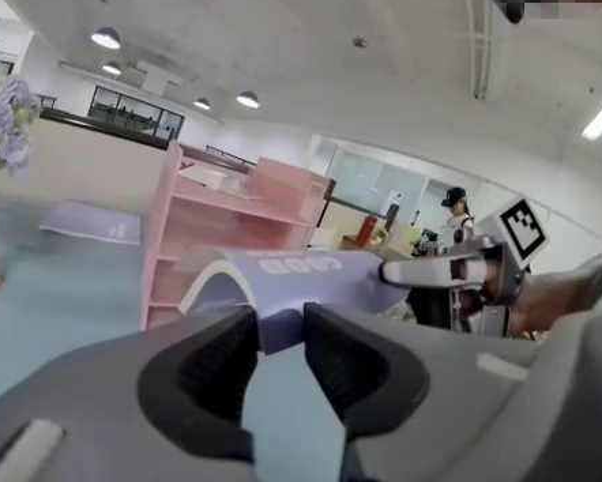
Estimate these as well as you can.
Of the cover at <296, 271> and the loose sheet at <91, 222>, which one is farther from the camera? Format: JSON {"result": "loose sheet"}
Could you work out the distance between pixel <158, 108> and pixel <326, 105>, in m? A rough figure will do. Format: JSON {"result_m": 5.05}
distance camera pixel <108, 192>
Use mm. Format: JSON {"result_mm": 458}
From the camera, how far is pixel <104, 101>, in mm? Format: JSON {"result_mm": 3360}
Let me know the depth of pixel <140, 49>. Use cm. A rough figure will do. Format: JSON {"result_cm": 286}
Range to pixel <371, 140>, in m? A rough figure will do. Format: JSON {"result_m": 3.56}
